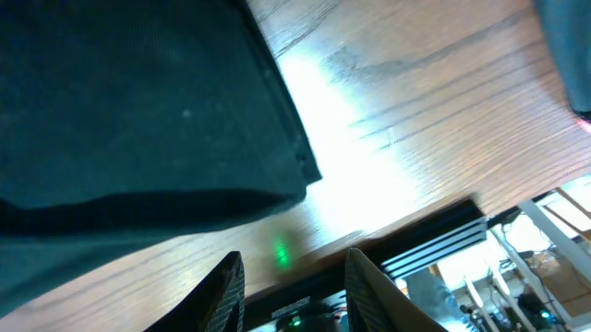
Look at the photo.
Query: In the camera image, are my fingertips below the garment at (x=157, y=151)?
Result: Yes.
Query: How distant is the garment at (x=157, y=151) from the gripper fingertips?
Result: It's 0.107 m.
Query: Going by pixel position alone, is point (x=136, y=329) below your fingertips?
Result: Yes.
